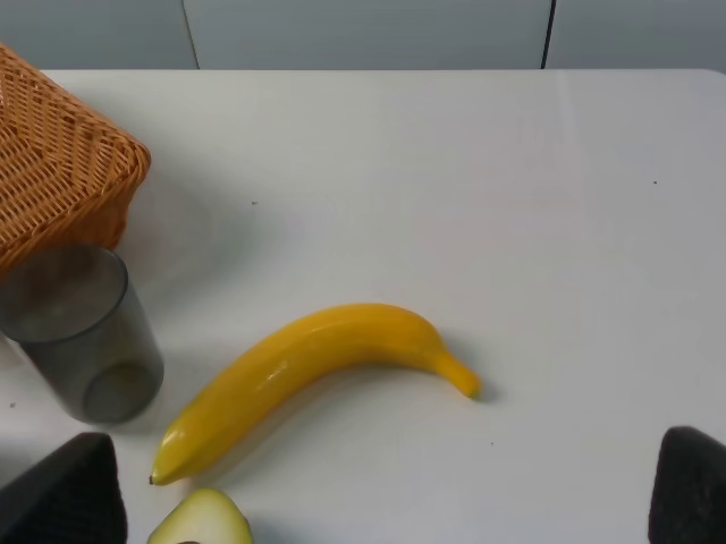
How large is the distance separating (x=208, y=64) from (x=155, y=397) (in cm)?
51.0

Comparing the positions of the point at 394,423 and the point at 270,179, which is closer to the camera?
the point at 394,423

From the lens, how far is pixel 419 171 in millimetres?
571

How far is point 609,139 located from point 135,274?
1.321 ft

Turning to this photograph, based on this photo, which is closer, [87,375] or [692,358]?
[87,375]

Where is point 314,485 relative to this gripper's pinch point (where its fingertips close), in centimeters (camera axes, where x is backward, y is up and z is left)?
(-27.3, -9.0, 3.1)

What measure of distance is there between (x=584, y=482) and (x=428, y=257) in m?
0.189

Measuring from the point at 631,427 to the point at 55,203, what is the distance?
0.437 m

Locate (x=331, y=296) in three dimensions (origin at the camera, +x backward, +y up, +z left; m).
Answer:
(-0.485, -0.016, 0.024)

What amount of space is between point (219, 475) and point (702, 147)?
46.8 centimetres

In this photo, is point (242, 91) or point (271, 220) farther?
point (242, 91)

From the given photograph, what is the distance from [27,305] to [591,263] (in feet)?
1.207

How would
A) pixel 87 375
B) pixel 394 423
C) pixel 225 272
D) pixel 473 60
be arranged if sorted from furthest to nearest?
pixel 473 60
pixel 225 272
pixel 394 423
pixel 87 375

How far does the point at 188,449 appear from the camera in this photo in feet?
1.232

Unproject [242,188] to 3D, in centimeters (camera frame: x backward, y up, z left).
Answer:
(-55.9, 6.9, 10.0)

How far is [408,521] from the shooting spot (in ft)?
1.246

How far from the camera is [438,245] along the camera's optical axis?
0.516m

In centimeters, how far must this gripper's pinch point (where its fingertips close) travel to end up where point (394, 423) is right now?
30.4

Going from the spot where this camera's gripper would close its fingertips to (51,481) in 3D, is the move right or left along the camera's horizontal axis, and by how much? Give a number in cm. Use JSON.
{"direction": "left", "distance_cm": 4.8}

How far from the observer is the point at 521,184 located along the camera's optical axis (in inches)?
22.00

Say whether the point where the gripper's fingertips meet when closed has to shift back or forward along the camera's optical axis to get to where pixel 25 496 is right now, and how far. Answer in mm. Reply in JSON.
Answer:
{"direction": "back", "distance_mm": 24}

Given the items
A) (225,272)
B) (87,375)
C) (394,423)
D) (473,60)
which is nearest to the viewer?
(87,375)

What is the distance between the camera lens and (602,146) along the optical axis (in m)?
0.588

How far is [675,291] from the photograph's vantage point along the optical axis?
0.485m

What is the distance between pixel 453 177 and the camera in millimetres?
565

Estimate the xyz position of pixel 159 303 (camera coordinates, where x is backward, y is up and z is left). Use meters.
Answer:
(-0.483, -0.021, 0.144)

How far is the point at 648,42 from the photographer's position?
2.470ft
